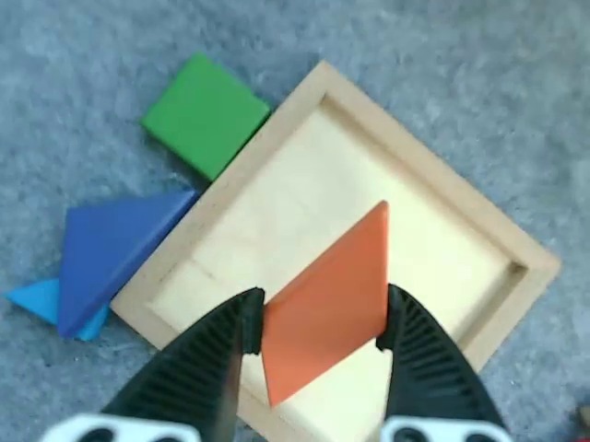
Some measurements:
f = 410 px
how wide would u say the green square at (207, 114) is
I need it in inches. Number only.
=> 1.4
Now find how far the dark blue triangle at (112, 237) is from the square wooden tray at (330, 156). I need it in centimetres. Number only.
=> 8.6
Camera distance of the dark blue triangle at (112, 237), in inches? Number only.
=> 5.8
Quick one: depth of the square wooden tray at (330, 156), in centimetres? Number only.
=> 16.4
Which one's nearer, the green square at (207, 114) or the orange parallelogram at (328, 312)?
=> orange parallelogram
